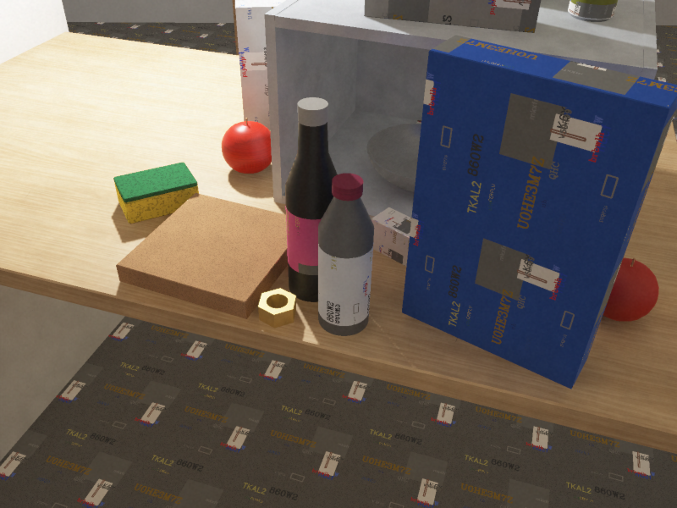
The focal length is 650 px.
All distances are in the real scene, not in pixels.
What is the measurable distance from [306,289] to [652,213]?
1.693ft

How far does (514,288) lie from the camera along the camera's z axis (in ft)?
2.059

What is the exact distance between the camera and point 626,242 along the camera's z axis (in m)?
0.571

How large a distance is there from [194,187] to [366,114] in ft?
1.223

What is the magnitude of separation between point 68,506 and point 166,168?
952 millimetres

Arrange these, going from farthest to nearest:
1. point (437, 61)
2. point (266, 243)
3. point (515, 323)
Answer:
1. point (266, 243)
2. point (515, 323)
3. point (437, 61)

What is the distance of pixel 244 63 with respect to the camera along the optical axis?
98.5cm

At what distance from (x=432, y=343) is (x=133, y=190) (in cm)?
44.5

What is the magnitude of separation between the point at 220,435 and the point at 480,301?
112.6cm

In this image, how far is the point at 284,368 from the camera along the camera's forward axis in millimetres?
1798

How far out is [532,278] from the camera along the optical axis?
61.0 centimetres

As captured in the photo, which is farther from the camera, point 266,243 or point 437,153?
point 266,243

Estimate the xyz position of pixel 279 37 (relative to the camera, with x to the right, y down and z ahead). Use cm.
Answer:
(-7.1, -26.1, 78.3)

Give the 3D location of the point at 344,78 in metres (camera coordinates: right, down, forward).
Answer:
(0.009, -0.282, 1.040)

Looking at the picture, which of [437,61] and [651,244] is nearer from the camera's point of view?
[437,61]

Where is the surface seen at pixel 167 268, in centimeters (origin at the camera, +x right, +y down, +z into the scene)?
(-19.8, 1.7, 75.1)

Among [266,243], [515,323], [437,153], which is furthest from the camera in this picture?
[266,243]

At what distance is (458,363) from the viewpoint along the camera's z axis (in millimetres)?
676

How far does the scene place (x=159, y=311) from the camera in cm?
74.0

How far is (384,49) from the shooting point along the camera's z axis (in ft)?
3.457

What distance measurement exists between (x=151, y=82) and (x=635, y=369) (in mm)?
988

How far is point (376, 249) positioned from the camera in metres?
0.827
